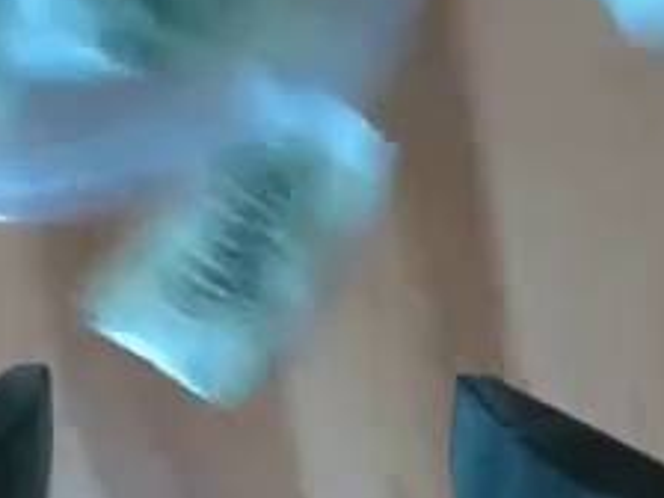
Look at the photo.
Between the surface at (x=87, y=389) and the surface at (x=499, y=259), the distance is 84 millimetres.
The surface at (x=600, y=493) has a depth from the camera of 82 millimetres.
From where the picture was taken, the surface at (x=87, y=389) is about 183 millimetres away.
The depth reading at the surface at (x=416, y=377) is 193 millimetres.
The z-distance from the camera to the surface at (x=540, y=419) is 97 millimetres.
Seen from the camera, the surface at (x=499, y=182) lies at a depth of 190 millimetres.
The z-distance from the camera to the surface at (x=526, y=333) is 195 millimetres.
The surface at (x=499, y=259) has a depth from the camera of 192 millimetres.
